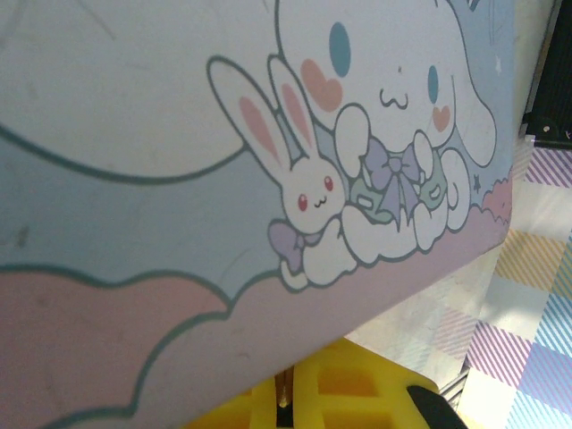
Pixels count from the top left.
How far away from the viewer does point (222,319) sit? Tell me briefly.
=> The z-distance from the camera to point (222,319) is 5.3 cm.
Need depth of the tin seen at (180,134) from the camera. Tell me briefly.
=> The tin seen at (180,134) lies at roughly 4.5 cm from the camera.
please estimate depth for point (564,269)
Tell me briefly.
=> The range from the camera to point (564,269) is 57.2 cm.
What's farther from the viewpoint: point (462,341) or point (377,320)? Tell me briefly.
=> Comparing how far point (462,341) and point (377,320) are from the camera, the farther is point (462,341).
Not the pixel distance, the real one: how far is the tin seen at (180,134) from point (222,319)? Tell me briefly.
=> The estimated distance from point (222,319) to the tin seen at (180,134) is 2.8 cm.
